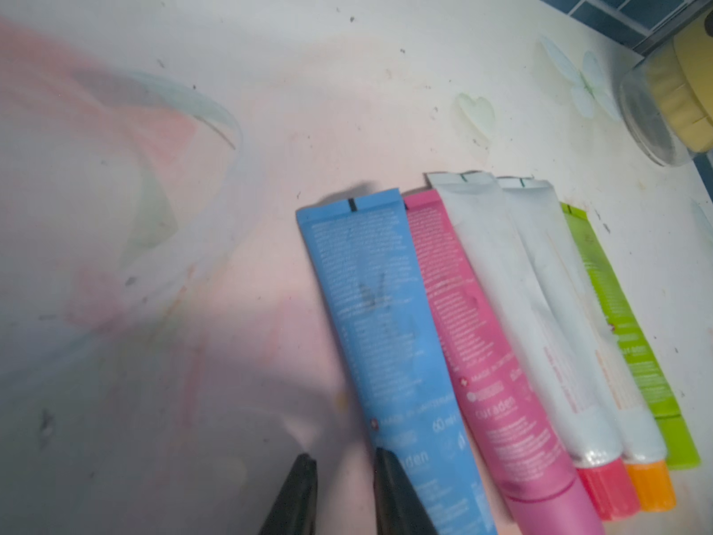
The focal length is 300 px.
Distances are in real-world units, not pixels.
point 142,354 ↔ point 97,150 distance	6.6 cm
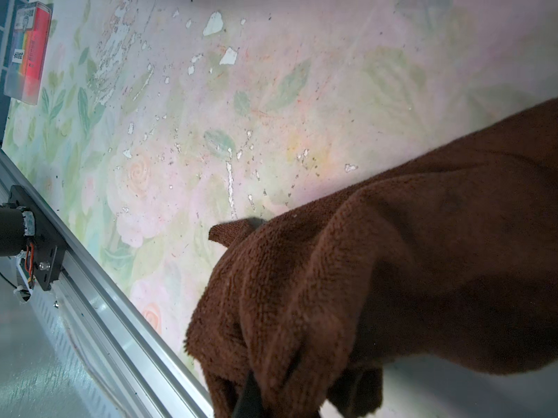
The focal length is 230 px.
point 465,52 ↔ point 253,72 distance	12.5 cm
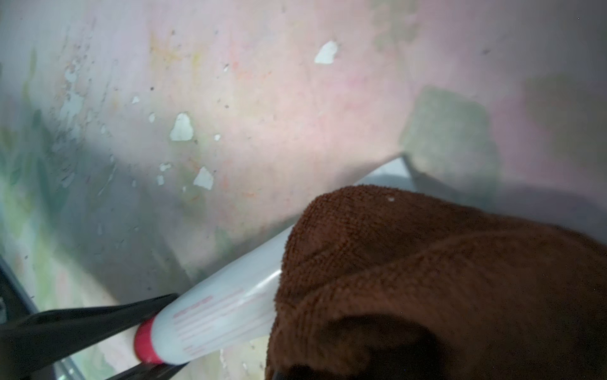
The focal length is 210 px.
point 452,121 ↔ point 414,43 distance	3.4 cm
